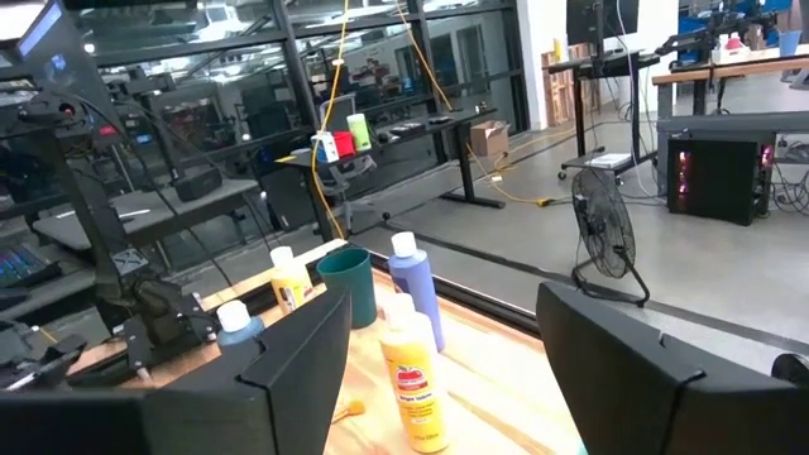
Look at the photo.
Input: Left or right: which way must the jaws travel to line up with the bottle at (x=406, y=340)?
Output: From what I can see, left.
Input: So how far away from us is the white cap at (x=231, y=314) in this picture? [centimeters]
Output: About 42.0 cm.
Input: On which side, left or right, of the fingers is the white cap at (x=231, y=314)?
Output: It's left for the white cap at (x=231, y=314).
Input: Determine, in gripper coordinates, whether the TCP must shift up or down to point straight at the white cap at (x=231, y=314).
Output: Move down.
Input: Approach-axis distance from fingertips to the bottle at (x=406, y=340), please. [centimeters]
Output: Roughly 20.4 cm ahead of the tips.
